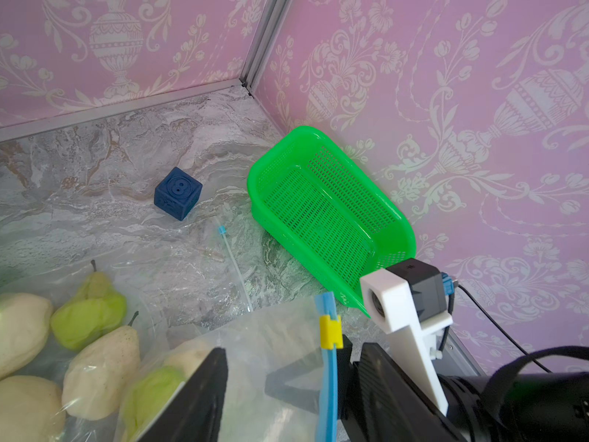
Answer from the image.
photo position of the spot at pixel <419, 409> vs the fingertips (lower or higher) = lower
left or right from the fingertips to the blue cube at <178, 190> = left
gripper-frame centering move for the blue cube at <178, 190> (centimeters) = left: 19.3; down: 6.2
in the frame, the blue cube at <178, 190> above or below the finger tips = above
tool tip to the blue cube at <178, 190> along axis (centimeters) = 32.3
